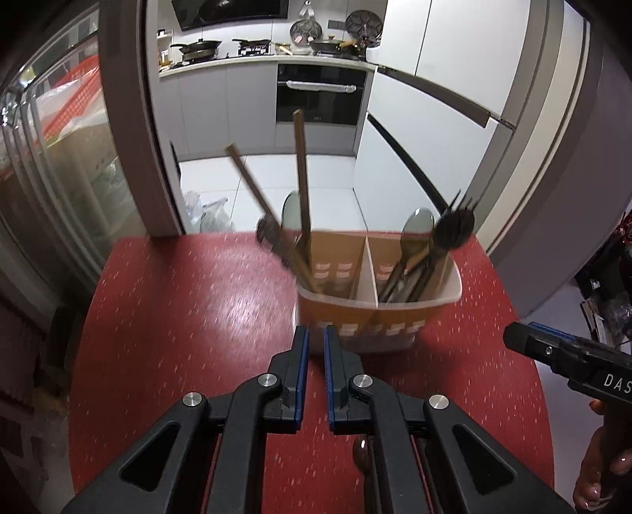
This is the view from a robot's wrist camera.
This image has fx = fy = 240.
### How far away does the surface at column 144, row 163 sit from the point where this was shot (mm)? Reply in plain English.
The estimated depth of the surface at column 144, row 163 from the camera is 274mm.

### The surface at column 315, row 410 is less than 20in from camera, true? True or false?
True

